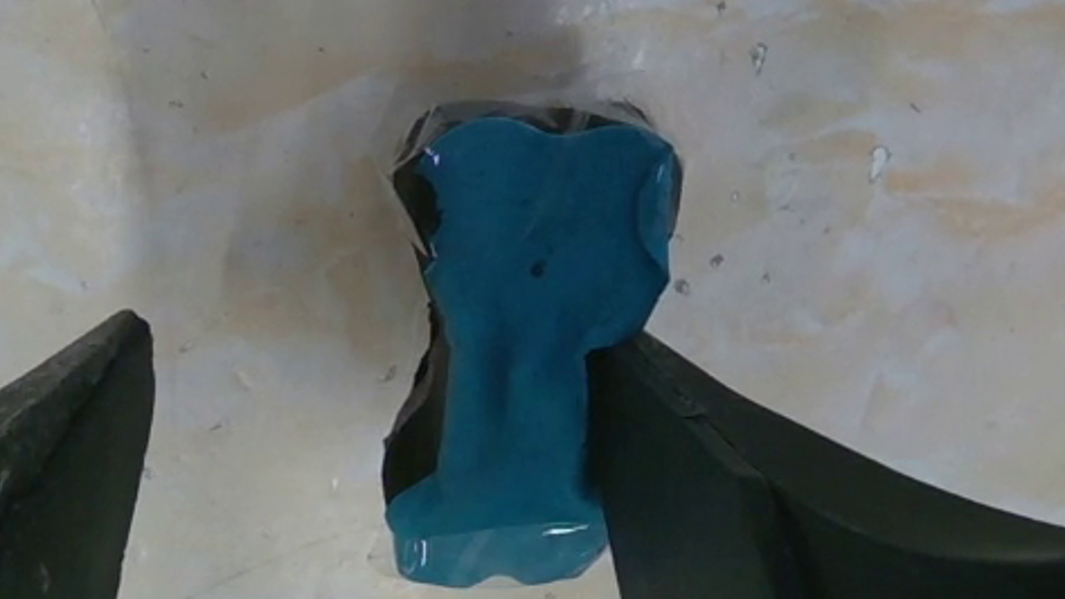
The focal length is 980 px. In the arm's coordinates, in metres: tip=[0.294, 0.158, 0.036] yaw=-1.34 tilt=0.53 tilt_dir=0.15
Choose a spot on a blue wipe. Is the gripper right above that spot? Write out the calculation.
Blue wipe: at (546, 273)
Where the gripper would land: (374, 268)
Gap right in the image ≈ 0.023 m
Gap up in the image ≈ 0.014 m
Image right, in the arm's axes = (cos(yaw), sin(yaw)) = (cos(-1.34), sin(-1.34)) = (0.229, -0.973)
Image up, in the arm's axes = (-sin(yaw), cos(yaw)) = (0.973, 0.229)
Move = gap right × image right + gap up × image up = 0.023 × (0.229, -0.973) + 0.014 × (0.973, 0.229) = (0.019, -0.019) m
Target = tip + move = (0.294, 0.158) + (0.019, -0.019) = (0.313, 0.139) m
Length of the move = √(0.019² + (-0.019)²) = 0.027 m
Lined up (within 0.02 m)? 0.027 ≥ 0.02, so no
